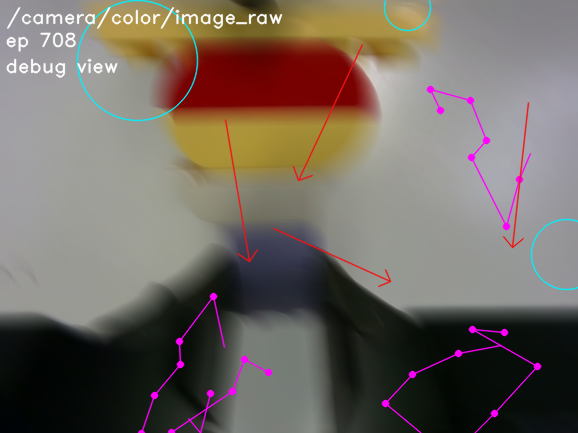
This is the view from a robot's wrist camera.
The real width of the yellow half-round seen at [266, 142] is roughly 1.9 cm.
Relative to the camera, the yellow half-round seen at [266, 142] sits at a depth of 11.0 cm.
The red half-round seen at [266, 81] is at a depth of 10.3 cm.
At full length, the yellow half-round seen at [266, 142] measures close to 5.8 cm.
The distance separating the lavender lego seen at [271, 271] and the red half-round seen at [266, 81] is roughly 6.6 cm.
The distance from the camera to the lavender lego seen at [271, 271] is 13.1 cm.
